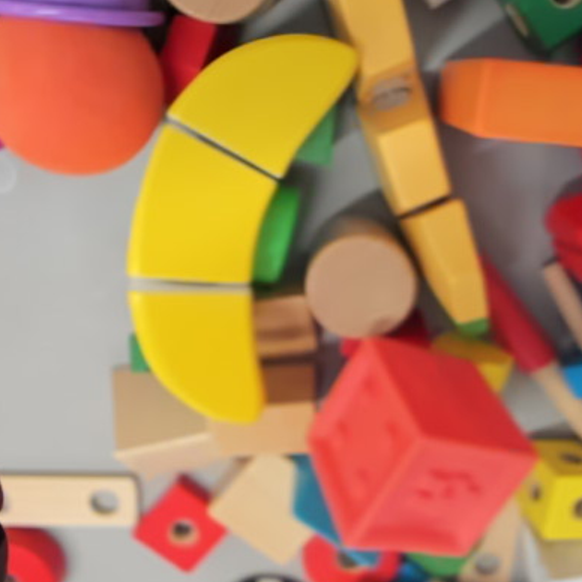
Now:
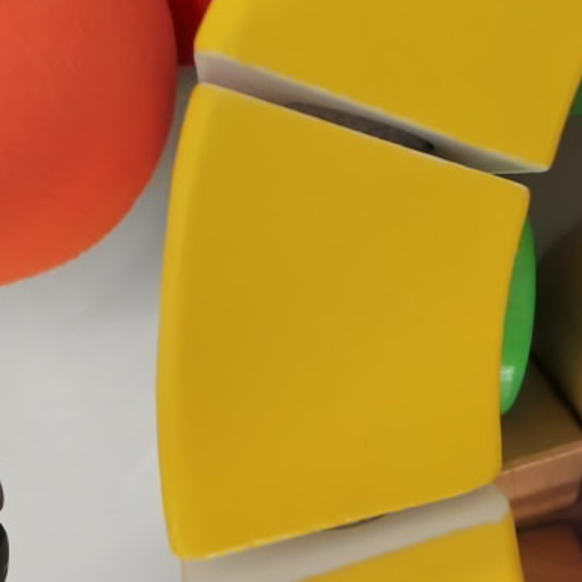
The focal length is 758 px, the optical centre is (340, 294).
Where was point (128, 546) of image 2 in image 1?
[90, 328]
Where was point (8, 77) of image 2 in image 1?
[109, 109]
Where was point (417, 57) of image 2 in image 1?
[240, 131]
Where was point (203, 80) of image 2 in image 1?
[170, 123]
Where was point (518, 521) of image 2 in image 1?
[285, 350]
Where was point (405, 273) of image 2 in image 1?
[224, 199]
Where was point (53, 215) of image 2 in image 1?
[110, 155]
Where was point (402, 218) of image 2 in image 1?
[226, 181]
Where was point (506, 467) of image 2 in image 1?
[268, 301]
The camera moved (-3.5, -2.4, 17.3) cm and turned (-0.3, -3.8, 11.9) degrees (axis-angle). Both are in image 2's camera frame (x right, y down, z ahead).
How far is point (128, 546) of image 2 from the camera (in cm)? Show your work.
Match in image 1: (90, 328)
Lens distortion: small
With the camera's turn undone = (90, 328) rotated by (0.3, 3.8, -11.9) degrees = (156, 368)
Shift in y = 368 - 546 = -178 px
Pixels from centre = 368 - 294 = 74 px
Depth = (focal length * move down - pixels from centre * move ahead) / shift = (758 * (-2.4) - 74 * 17.3) / (-178) = (-1819.2 - 1280.2) / (-178) = -3099.4 / (-178) = 17.4 cm
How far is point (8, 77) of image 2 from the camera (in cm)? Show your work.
Match in image 1: (109, 109)
Lens distortion: small
With the camera's turn undone = (109, 109) rotated by (0.3, 3.8, -11.9) degrees = (130, 154)
Shift in x = 130 - 8 = 122 px
Pixels from centre = 130 - 340 = -210 px
Depth = (focal length * move right - pixels from centre * move ahead) / shift = (758 * (-3.5) - (-210) * 17.3) / 122 = (-2653 - (-3633)) / 122 = 980 / 122 = 8.0 cm
